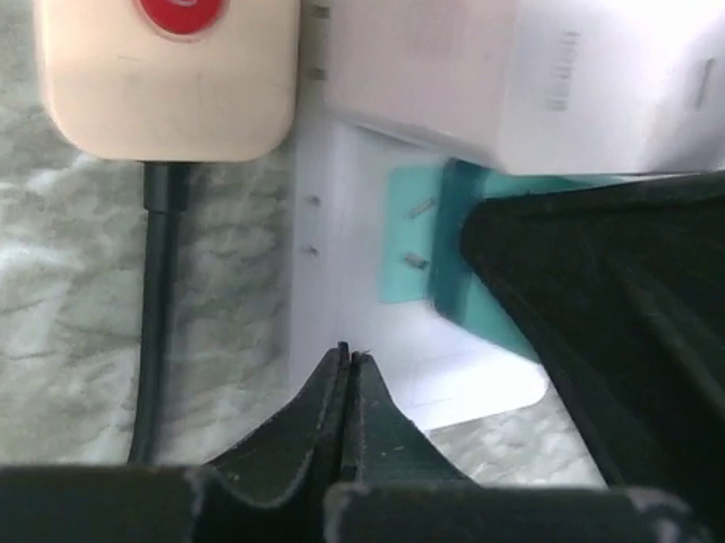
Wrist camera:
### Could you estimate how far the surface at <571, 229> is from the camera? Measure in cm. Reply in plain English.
In this image, the depth of the surface at <571, 229> is roughly 11.2 cm.

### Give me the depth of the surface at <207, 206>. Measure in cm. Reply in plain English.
The z-distance from the camera to the surface at <207, 206> is 15.5 cm.

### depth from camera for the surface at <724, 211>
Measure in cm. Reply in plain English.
The z-distance from the camera to the surface at <724, 211> is 9.2 cm.

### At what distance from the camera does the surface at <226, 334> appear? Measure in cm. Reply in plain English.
The distance from the camera to the surface at <226, 334> comes out to 17.0 cm.

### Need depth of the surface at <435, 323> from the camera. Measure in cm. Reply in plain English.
In camera coordinates, the surface at <435, 323> has a depth of 16.2 cm.

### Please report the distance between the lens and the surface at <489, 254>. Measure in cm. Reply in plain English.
The depth of the surface at <489, 254> is 12.4 cm.

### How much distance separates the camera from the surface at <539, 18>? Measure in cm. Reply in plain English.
The depth of the surface at <539, 18> is 7.8 cm.

